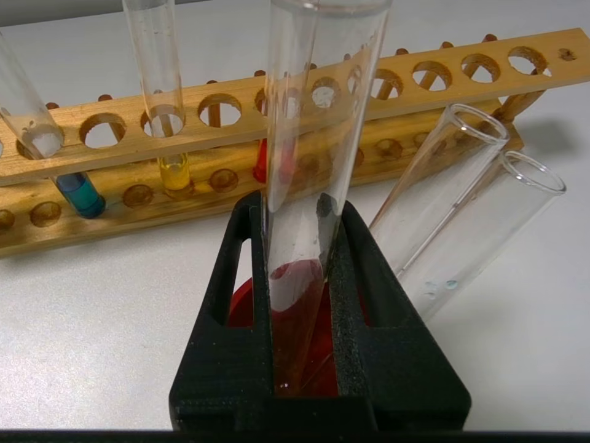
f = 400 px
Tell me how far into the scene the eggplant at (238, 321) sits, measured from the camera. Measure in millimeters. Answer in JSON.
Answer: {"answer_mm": null}
what is distance between the surface at (390, 414) and the surface at (209, 37)
Measure in millimeters. Answer in JSON.
Answer: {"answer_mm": 350}
Is the camera more than 200 millimetres away from the surface at (136, 40)? Answer in JSON.
Answer: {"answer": false}
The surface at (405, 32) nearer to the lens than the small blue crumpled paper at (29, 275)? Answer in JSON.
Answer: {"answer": null}
Is there a wooden rack in this image? Answer in JSON.
Answer: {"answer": true}
